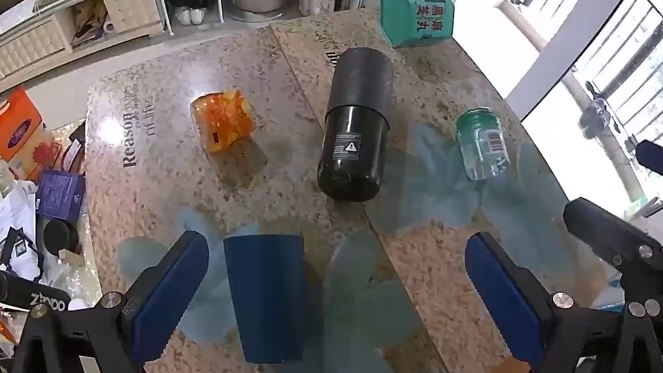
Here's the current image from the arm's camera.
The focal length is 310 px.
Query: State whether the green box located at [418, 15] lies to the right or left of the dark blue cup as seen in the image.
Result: Right.
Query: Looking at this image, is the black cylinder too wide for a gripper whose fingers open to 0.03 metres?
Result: Yes.
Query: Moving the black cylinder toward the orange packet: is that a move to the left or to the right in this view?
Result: Left.
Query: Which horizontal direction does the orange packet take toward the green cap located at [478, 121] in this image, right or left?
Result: Right.
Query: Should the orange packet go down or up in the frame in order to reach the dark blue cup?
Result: Down.
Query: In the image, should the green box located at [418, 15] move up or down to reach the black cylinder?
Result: Down.
